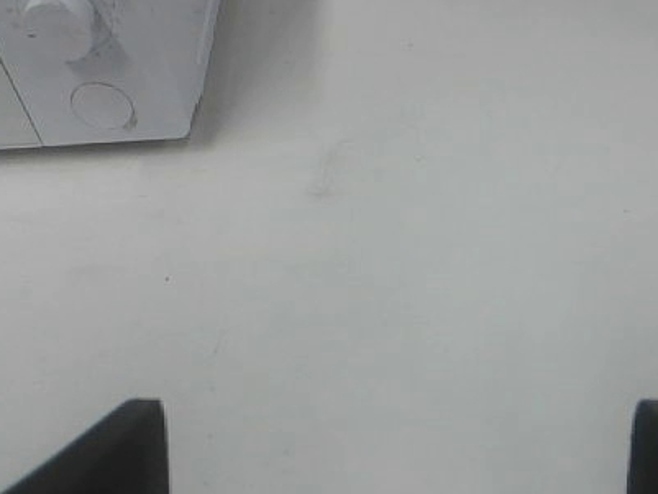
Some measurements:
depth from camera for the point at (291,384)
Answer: 41.7 centimetres.
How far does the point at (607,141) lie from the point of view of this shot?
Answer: Estimated at 51.0 centimetres.
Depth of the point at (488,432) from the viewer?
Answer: 38.4 centimetres from the camera.
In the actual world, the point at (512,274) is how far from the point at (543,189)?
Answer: Just about 7.1 centimetres.
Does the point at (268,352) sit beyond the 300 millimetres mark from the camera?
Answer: Yes
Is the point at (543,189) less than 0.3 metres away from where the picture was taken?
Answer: No
